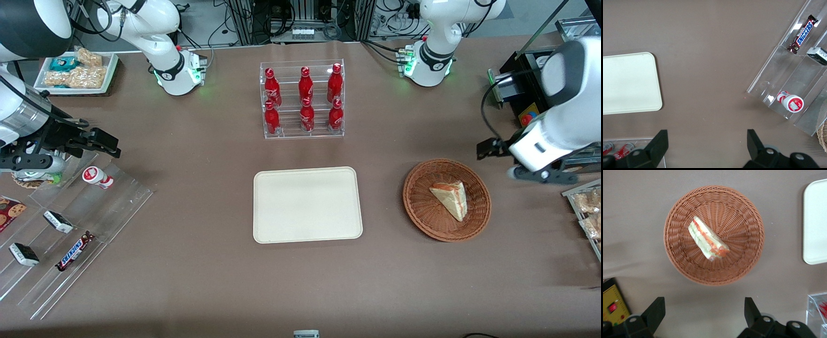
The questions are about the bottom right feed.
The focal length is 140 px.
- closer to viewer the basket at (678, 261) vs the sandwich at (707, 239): The sandwich
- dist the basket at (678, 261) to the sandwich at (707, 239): 5.4 inches
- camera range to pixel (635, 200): 16.1 inches
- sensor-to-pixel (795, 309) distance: 21.1 inches
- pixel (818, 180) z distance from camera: 15.8 inches
